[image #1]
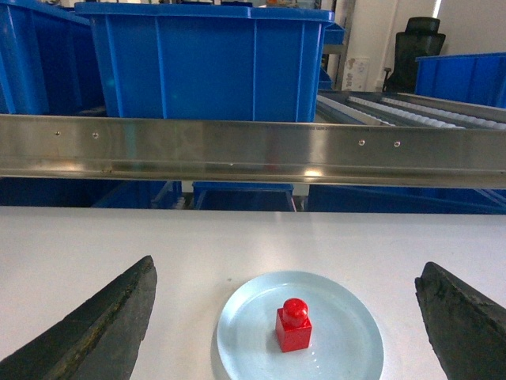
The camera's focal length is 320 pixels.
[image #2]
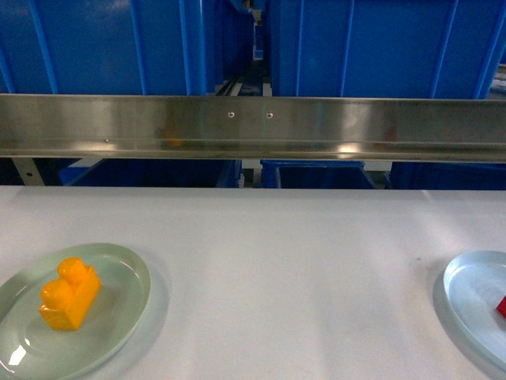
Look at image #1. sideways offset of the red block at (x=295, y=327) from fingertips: 2.6 centimetres right
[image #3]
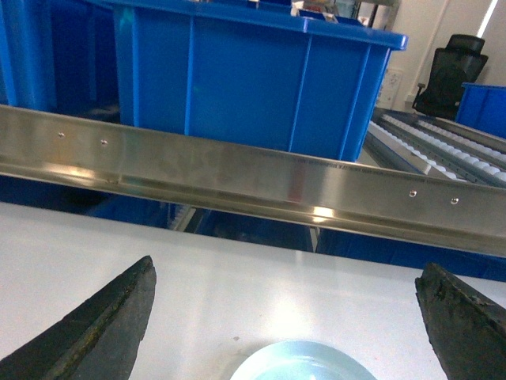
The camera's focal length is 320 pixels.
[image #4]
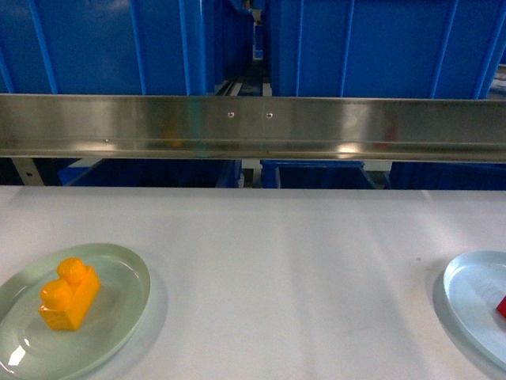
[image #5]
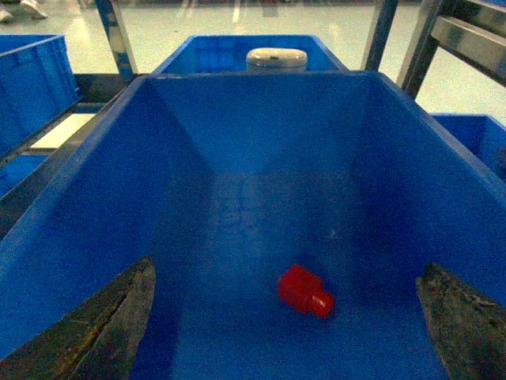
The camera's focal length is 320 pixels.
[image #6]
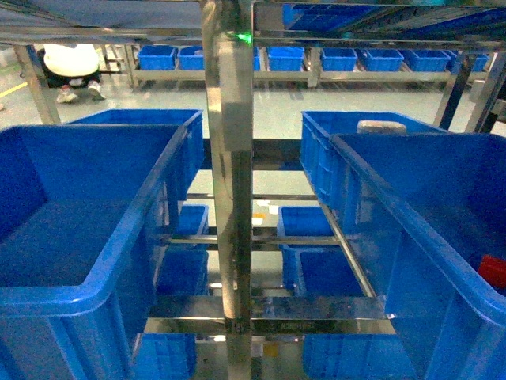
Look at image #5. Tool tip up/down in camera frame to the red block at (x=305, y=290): Down
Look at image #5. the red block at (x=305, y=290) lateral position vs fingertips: 3.7 centimetres right
